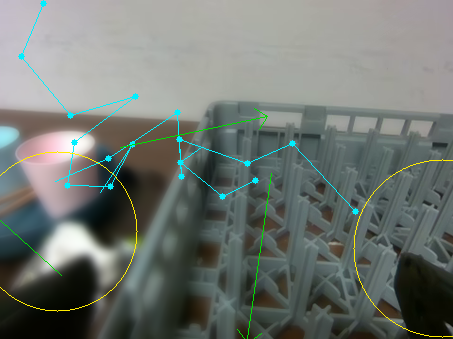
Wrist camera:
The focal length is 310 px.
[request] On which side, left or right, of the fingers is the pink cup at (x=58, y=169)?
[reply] Left
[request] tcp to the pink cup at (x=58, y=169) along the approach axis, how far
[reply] Roughly 7.7 in
